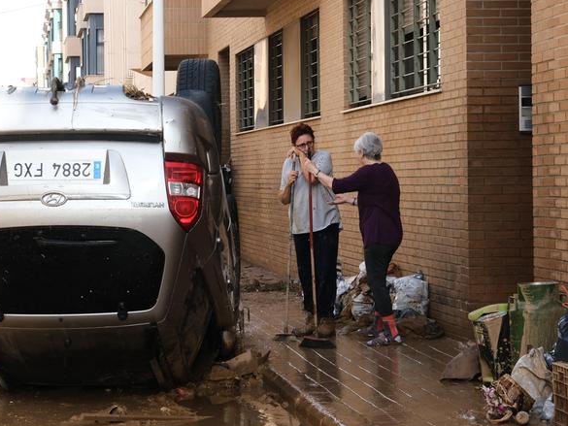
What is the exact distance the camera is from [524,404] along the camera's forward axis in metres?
6.62

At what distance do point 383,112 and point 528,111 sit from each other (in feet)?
7.97

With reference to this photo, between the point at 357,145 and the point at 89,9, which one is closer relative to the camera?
the point at 357,145

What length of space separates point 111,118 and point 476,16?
3.96 m

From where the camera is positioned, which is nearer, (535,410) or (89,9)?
(535,410)

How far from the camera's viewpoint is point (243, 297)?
1403cm

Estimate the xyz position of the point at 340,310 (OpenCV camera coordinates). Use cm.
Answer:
(55, 94, 1109)

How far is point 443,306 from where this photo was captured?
10.4 m

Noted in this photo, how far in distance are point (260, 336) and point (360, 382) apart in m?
2.54

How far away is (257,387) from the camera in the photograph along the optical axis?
845 cm

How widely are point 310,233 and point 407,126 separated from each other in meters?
1.79

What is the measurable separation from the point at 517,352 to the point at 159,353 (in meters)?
2.32

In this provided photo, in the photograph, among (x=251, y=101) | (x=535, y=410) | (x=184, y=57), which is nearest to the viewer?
(x=535, y=410)

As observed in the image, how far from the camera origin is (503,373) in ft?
24.4

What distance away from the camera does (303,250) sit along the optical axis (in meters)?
10.4

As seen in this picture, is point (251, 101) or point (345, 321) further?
point (251, 101)

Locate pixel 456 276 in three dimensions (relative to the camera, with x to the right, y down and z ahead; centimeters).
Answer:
(153, 56, 1010)

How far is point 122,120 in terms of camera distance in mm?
7143

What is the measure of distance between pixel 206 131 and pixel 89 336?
1.57 meters

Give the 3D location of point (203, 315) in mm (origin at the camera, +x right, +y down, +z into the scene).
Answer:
(-551, 704, 7842)

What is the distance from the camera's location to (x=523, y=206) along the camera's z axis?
9.92m

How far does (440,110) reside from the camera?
10351 mm

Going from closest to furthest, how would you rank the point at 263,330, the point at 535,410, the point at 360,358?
1. the point at 535,410
2. the point at 360,358
3. the point at 263,330
